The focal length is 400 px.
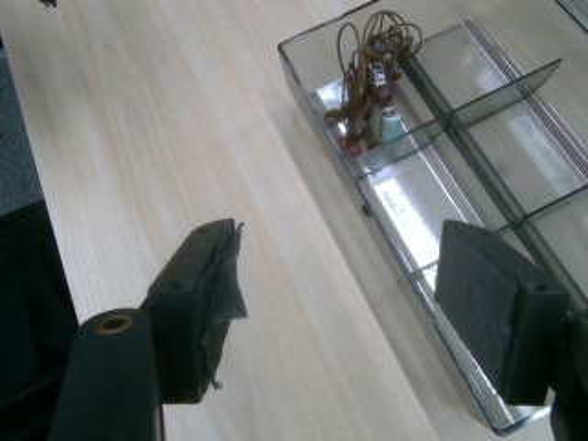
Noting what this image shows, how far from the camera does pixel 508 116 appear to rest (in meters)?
0.208

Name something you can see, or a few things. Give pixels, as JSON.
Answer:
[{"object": "brown cord necklace", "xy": [366, 70]}]

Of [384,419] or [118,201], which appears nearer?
[384,419]

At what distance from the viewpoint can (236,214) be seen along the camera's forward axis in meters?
0.215

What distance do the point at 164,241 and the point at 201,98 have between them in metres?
0.089

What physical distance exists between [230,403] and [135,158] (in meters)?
0.145

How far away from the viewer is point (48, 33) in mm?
273

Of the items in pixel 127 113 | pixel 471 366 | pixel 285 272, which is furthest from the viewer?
pixel 127 113

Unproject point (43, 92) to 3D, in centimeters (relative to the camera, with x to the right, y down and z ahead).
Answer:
(-16.2, -8.2, 25.8)

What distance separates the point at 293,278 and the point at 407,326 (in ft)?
0.194

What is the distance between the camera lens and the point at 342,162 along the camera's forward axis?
0.168 meters

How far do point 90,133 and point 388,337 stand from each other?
0.208 meters

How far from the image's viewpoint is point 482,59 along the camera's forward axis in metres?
0.219

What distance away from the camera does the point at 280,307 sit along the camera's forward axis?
0.197 m

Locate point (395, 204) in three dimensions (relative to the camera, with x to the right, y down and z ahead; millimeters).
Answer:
(52, -8, 202)

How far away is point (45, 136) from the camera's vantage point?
247 mm

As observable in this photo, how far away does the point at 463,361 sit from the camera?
6.87 inches
